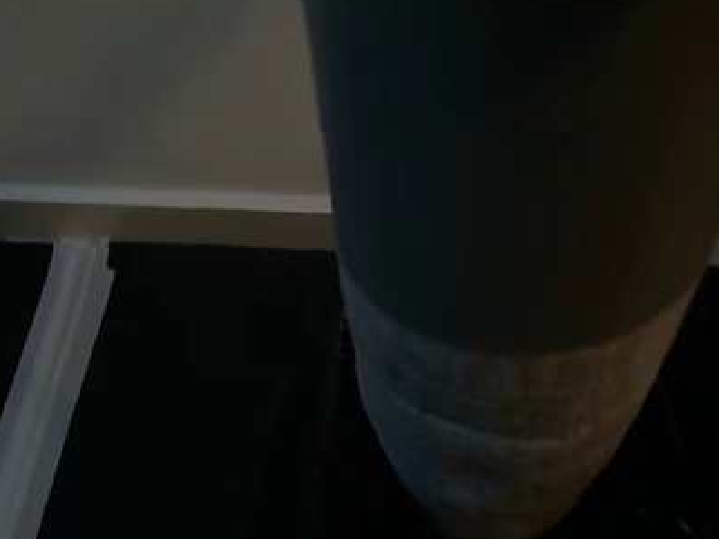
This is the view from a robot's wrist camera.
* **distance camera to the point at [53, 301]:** 820 millimetres
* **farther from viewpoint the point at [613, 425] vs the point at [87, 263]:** the point at [87, 263]
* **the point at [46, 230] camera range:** 829 millimetres
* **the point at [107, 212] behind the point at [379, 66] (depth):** 740 millimetres
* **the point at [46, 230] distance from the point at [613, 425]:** 849 millimetres
